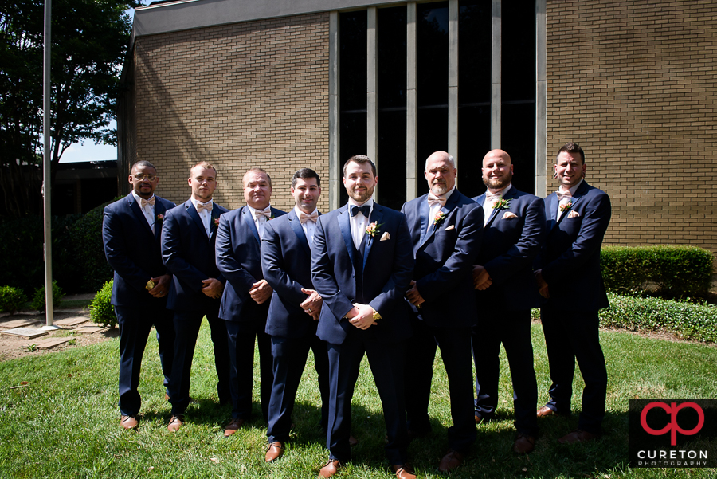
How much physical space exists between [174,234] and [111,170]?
787 inches

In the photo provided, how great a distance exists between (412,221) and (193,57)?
10.4 metres

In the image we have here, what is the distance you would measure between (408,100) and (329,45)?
245 cm

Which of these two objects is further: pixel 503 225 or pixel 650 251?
pixel 650 251

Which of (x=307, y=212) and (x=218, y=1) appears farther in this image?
(x=218, y=1)

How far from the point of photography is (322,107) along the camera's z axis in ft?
35.5

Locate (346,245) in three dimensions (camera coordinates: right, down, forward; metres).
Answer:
(-0.09, 0.05, 3.38)

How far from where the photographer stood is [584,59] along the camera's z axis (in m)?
9.41

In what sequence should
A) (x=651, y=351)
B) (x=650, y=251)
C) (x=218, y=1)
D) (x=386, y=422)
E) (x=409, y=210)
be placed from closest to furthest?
(x=386, y=422) → (x=409, y=210) → (x=651, y=351) → (x=650, y=251) → (x=218, y=1)

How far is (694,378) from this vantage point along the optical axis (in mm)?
5059

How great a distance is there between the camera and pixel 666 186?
922cm

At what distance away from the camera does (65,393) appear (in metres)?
5.00

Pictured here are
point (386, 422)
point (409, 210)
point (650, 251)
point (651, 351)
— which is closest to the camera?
point (386, 422)

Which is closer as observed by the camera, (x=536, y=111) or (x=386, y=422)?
(x=386, y=422)

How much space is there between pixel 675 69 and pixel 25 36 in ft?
59.6

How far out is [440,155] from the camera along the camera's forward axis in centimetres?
373

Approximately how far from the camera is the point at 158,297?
4.48 meters

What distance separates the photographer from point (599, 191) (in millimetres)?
3879

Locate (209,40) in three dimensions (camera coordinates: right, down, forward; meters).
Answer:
(-4.01, -5.37, 11.52)

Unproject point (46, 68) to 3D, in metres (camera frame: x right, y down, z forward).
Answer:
(-6.00, -3.29, 8.21)

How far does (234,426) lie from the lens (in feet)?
13.4

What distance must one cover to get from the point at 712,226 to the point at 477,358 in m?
8.09

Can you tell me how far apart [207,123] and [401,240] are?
9.89 m
